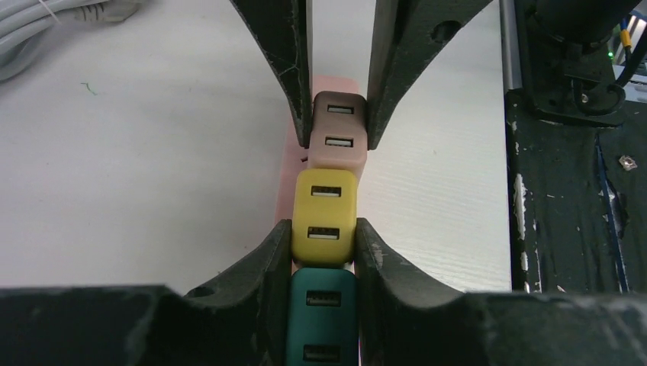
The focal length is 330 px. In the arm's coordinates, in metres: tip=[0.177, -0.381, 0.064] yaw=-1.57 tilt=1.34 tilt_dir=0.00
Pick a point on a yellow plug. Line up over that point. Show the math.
Yellow plug: at (324, 216)
Going straight down, the gripper lands at: (324, 225)
Error right in the image ~ 0.000 m
Error up in the image ~ -0.004 m
Image right, in the arm's axes = (cos(yaw), sin(yaw)) = (cos(-1.57), sin(-1.57)) = (0.001, -1.000)
Image up, in the arm's axes = (-sin(yaw), cos(yaw)) = (1.000, 0.001)
Move = error right * image right + error up * image up = 0.000 * (0.001, -1.000) + (-0.004) * (1.000, 0.001) = (-0.004, 0.000) m
Target = tip + move = (0.177, -0.381) + (-0.004, 0.000) = (0.173, -0.381) m
Length of the move = sqrt((-0.004)**2 + 0.000**2) = 0.004 m
Lined up before the move (within 0.02 m)? 0.004 < 0.02, so yes
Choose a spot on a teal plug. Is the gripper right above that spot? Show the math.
Teal plug: at (322, 320)
Going straight down, the gripper lands at: (324, 225)
Error right in the image ~ -0.001 m
Error up in the image ~ -0.042 m
Image right, in the arm's axes = (cos(yaw), sin(yaw)) = (cos(-1.57), sin(-1.57)) = (0.001, -1.000)
Image up, in the arm's axes = (-sin(yaw), cos(yaw)) = (1.000, 0.001)
Move = error right * image right + error up * image up = -0.001 * (0.001, -1.000) + (-0.042) * (1.000, 0.001) = (-0.042, 0.001) m
Target = tip + move = (0.177, -0.381) + (-0.042, 0.001) = (0.135, -0.380) m
Length of the move = sqrt((-0.042)**2 + 0.001**2) = 0.042 m
Lined up (within 0.02 m)? 0.042 >= 0.02, so no
